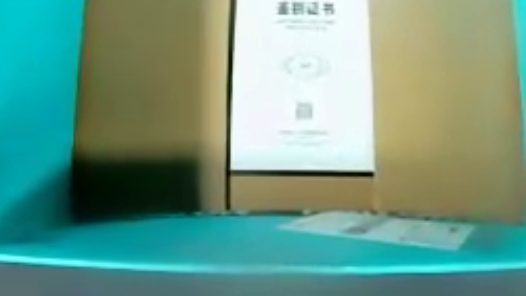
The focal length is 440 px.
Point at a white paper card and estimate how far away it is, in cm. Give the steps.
Location: (300, 101)
Edge pixels: (231, 75), (369, 75)
Span in pixels = 369 - 231 = 138 px
Real span ≈ 11.2 cm
Distance from the camera = focal length · real span / span in pixels = 440 · 11.2 / 138 = 35.7 cm
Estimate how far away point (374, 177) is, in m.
0.346
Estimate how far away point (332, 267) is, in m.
0.192
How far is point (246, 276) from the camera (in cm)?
34.8
